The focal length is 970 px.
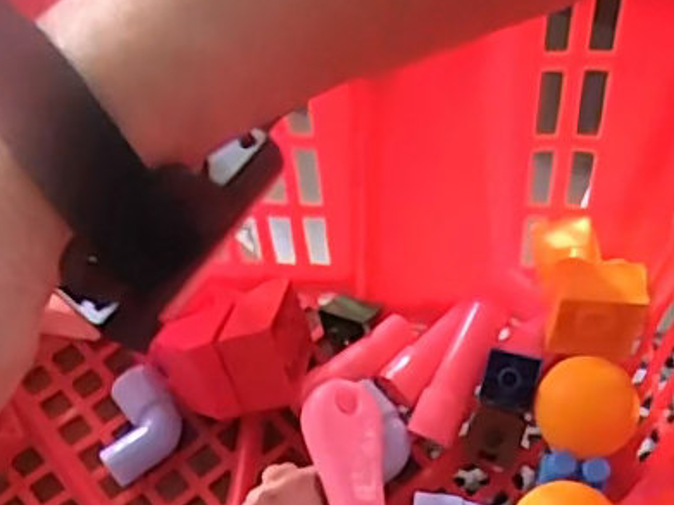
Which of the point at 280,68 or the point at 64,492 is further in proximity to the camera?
the point at 64,492

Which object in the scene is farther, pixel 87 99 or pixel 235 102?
pixel 235 102

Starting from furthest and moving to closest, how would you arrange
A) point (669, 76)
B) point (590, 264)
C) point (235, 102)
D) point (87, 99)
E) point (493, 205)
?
point (493, 205) > point (590, 264) > point (669, 76) > point (235, 102) > point (87, 99)

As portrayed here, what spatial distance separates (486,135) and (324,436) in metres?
0.132

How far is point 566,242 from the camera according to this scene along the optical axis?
0.365 meters

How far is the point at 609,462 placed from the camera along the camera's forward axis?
0.329 metres

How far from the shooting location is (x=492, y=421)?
349mm

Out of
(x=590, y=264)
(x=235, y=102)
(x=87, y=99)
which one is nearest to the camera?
(x=87, y=99)

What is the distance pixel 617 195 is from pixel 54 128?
8.99 inches

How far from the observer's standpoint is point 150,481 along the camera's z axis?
36.4cm

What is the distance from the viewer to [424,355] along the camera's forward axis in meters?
0.363

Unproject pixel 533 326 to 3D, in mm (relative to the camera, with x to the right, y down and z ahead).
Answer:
(76, 29, 371)

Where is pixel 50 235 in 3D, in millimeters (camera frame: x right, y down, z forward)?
(-57, -3, 198)

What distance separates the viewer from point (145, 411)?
1.210ft

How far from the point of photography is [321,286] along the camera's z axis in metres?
0.409

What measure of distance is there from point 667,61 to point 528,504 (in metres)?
0.146

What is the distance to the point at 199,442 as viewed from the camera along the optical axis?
37.3cm

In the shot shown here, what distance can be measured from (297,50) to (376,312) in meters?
0.184

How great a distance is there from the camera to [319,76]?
0.775 feet

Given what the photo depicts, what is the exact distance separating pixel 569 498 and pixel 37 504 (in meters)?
0.196

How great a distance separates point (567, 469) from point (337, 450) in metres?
0.081

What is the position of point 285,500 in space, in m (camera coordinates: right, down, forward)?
(-0.018, 0.085, 0.326)

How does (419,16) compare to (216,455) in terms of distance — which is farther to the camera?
(216,455)
